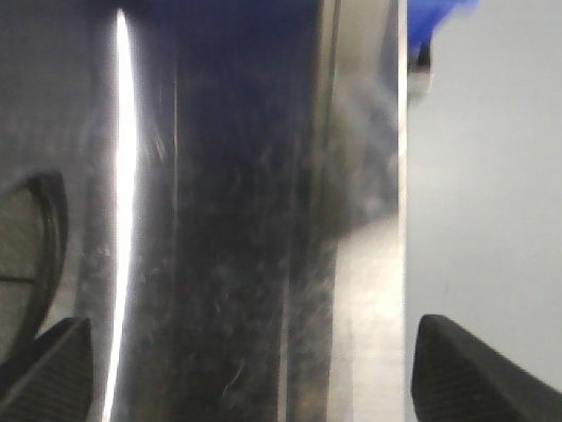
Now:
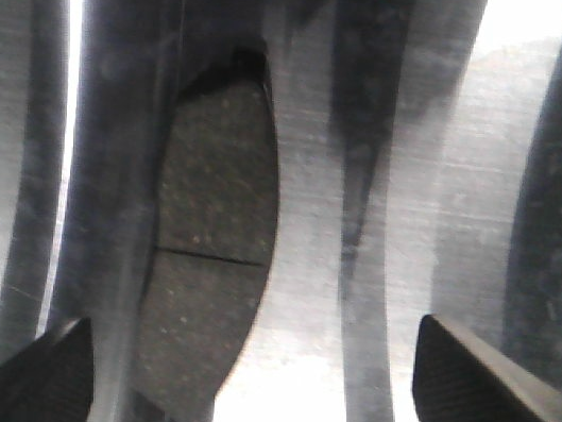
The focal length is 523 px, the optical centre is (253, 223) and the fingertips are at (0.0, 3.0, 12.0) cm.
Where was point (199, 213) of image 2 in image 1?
out of view
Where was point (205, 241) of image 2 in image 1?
[0, 268]
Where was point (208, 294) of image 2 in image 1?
[0, 299]
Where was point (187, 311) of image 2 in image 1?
out of view
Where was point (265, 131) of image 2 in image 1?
[32, 210]
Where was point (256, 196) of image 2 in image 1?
[28, 242]
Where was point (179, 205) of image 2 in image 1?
out of view
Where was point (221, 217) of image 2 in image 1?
[9, 254]
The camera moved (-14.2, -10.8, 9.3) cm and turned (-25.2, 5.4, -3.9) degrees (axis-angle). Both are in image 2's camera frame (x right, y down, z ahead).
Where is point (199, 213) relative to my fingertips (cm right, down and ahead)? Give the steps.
Match in image 1: out of view, so can't triangulate
Estimated depth ≈ 15.2 cm
Right of the camera = (x − centre x) × depth ÷ focal length = (199 − 253) × 15.2 ÷ 523 = -1.6 cm
Down from the camera = (y − centre y) × depth ÷ focal length = (213 − 223) × 15.2 ÷ 523 = -0.3 cm
Offset = (right, down, depth) − fingertips = (-1.6, -0.3, 15.2) − (0.0, 3.0, 12.0) = (-1.6, -3.3, 3.2) cm
Is that point where the fingertips would close? no
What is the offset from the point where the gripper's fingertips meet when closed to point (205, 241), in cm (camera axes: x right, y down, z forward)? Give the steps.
Match in image 1: (0, 268)
Lens distortion: small
With the camera's turn undone = (0, 268) rotated by (25.2, -5.4, 3.9) degrees = (-80, 3)
Parallax in x = -80 − 205 = -285 px
Pixels from centre = -80 − 253 = -333 px
Depth = (focal length × move right − pixels from centre × move ahead) ÷ parallax = (523 × (-14.2) − (-333) × 9.3) ÷ (-285) = (-7426.6 − (-3096.9)) ÷ (-285) = -4329.7 ÷ (-285) = 15.2 cm
Right of the camera = (x − centre x) × depth ÷ focal length = (205 − 253) × 15.2 ÷ 523 = -1.4 cm
Down from the camera = (y − centre y) × depth ÷ focal length = (241 − 223) × 15.2 ÷ 523 = 0.5 cm
Offset = (right, down, depth) − fingertips = (-1.4, 0.5, 15.2) − (0.0, 3.0, 12.0) = (-1.4, -2.5, 3.2) cm
Is that point where the fingertips would close? no
